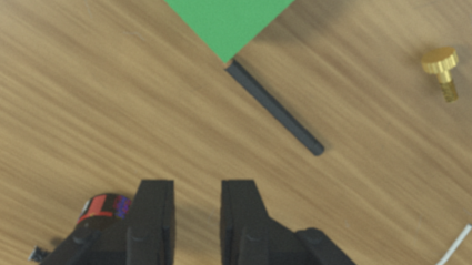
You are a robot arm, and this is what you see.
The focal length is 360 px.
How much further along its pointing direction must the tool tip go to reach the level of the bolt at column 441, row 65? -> Roughly 12.8cm
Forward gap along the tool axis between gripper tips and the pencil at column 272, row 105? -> Roughly 14.0cm
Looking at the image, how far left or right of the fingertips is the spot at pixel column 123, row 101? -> 5.5cm left
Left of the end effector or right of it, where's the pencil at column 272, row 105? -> Right
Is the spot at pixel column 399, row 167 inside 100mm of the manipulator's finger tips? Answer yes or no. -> No
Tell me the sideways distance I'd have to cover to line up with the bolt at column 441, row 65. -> 15.5cm right
